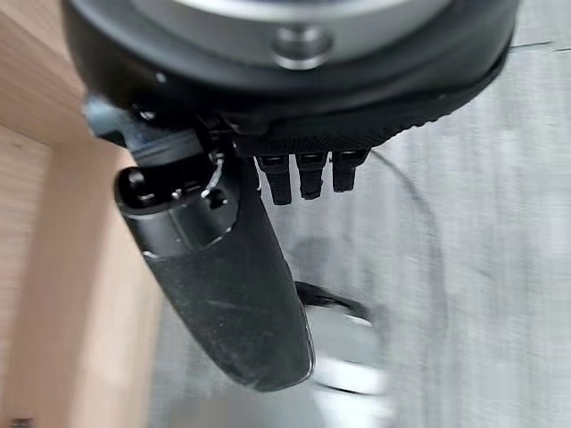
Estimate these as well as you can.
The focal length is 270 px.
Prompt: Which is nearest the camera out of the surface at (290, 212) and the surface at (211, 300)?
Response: surface at (211, 300)

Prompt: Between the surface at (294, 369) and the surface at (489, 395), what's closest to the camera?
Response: surface at (294, 369)

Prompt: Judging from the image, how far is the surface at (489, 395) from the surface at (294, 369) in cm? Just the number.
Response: 56.0

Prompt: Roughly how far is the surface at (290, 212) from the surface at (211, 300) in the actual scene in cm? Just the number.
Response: 54.9

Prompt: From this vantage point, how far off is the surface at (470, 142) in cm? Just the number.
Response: 55.3

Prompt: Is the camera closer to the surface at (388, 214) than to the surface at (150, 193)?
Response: nope

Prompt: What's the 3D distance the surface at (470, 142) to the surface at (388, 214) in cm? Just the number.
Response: 21.8

